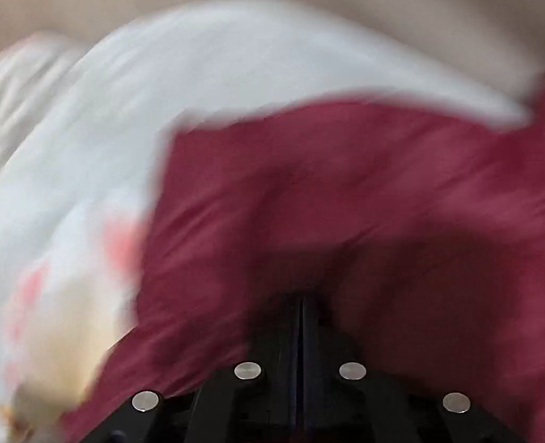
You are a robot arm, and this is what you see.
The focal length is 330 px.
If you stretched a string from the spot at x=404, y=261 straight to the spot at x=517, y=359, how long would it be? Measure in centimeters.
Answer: The distance of the spot at x=404, y=261 from the spot at x=517, y=359 is about 6.7 centimetres.
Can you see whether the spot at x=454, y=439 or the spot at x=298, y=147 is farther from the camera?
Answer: From the camera's viewpoint, the farther of the spot at x=454, y=439 and the spot at x=298, y=147 is the spot at x=298, y=147.
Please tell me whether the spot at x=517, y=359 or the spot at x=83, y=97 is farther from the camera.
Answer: Of the spot at x=517, y=359 and the spot at x=83, y=97, the one sitting further away is the spot at x=83, y=97.
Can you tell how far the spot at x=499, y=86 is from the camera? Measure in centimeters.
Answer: From the lens, the spot at x=499, y=86 is about 14.5 centimetres away.
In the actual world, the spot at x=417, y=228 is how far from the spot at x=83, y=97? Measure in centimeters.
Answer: Measured point to point, the spot at x=417, y=228 and the spot at x=83, y=97 are 31.0 centimetres apart.
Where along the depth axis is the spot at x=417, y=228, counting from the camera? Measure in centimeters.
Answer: The spot at x=417, y=228 is at a depth of 13.7 centimetres.
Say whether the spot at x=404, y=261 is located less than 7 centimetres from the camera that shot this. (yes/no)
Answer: No.
